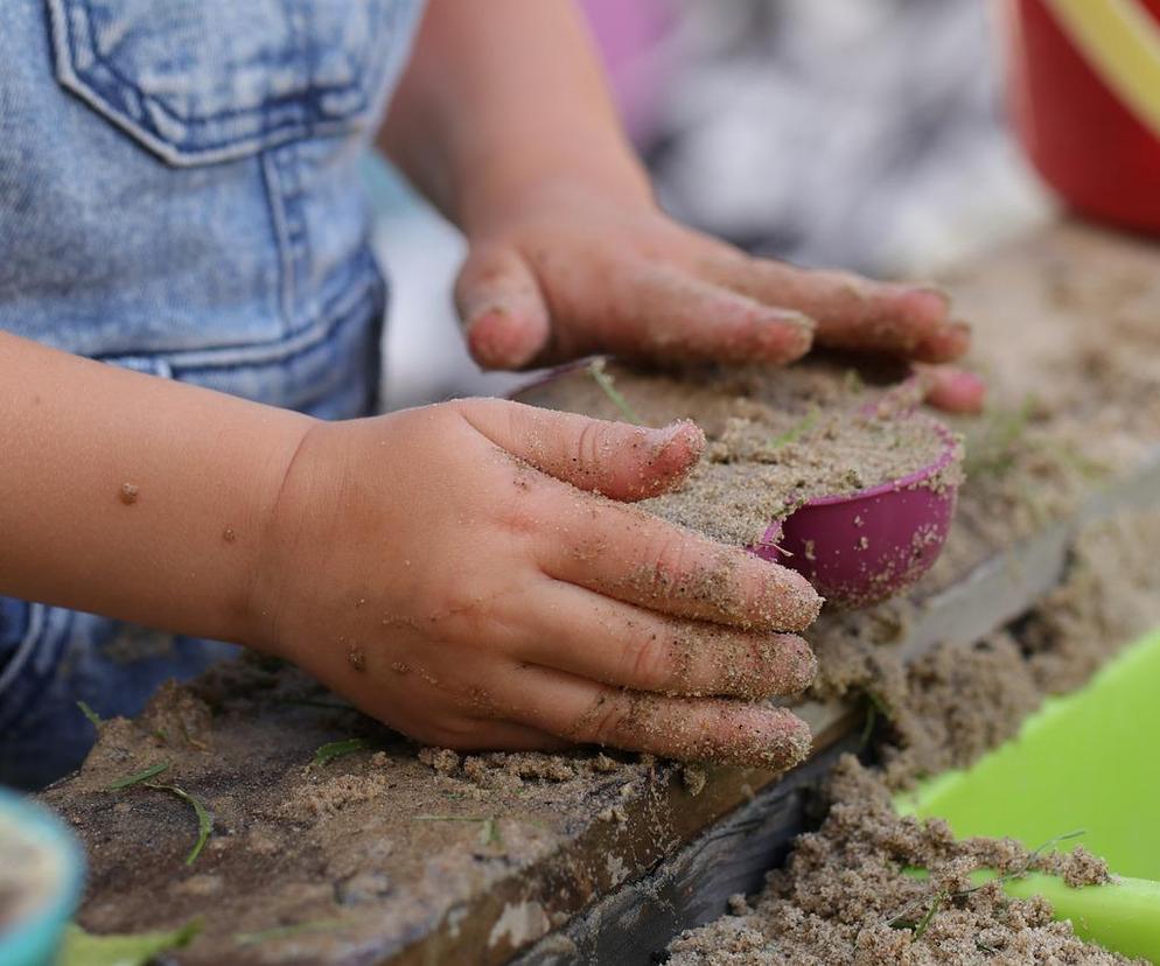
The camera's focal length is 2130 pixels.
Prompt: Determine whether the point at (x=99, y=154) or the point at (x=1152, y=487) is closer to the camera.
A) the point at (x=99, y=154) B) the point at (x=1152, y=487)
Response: A

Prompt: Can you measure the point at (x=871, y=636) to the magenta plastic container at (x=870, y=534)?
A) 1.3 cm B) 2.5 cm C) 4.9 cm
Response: C

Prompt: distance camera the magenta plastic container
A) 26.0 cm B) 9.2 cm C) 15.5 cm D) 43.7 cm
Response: D

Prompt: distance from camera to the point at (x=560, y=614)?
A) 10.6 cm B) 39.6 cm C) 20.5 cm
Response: B

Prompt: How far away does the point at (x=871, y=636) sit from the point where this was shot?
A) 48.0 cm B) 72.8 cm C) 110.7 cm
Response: A

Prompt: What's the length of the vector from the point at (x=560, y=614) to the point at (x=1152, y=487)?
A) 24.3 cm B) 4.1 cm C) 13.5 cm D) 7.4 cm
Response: A

